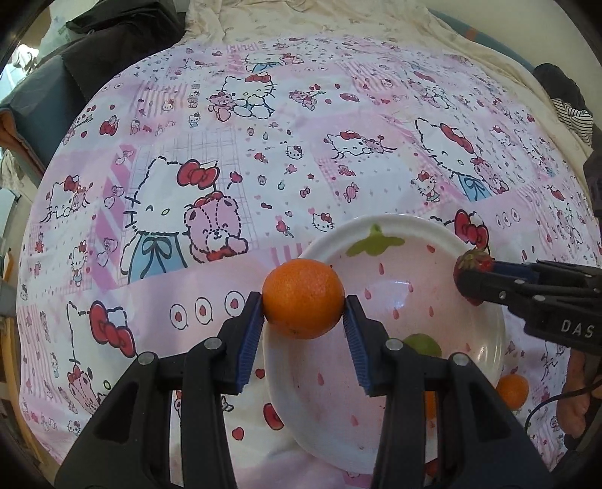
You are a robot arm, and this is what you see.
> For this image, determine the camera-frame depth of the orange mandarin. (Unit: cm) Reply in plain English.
That's 10.1 cm.
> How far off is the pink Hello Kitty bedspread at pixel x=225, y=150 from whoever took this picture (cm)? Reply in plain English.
It's about 21.0 cm away.
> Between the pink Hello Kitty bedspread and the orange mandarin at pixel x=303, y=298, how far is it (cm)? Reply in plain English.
About 17.7 cm, straight-line.
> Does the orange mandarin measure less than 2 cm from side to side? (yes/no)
No.
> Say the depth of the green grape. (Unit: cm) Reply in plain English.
13.4 cm.
